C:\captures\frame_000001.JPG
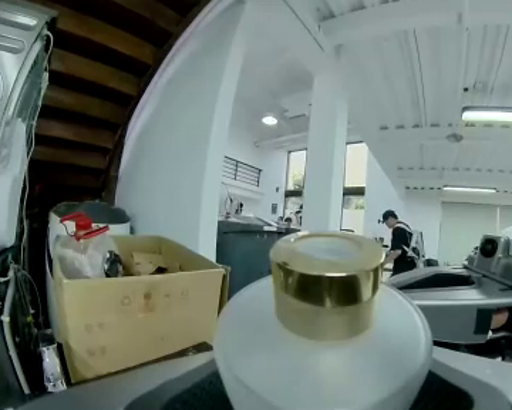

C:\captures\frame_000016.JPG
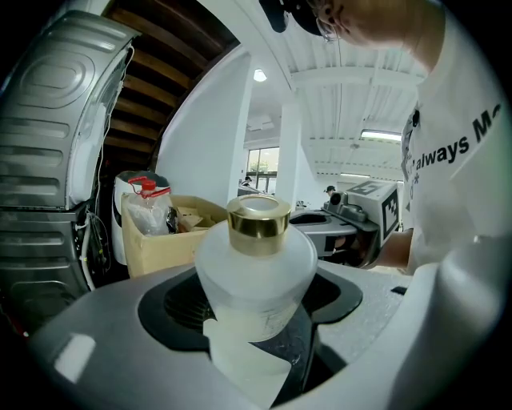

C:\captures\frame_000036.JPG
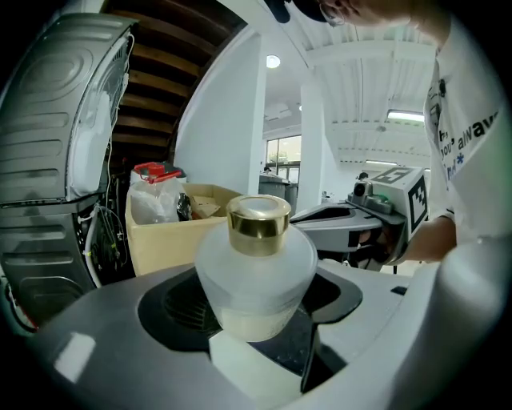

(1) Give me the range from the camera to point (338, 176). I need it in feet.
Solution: ~17.3 ft
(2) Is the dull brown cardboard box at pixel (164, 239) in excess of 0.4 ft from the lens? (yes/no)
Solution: yes
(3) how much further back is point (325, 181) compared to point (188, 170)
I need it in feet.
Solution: ~13.9 ft
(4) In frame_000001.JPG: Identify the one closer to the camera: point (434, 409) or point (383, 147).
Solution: point (434, 409)
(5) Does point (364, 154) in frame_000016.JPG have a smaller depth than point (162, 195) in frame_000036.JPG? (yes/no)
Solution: no
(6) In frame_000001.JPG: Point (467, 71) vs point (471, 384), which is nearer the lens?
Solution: point (471, 384)
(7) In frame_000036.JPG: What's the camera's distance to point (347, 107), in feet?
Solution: ~5.6 ft
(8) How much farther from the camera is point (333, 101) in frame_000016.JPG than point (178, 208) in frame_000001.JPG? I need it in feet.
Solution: 0.8 ft
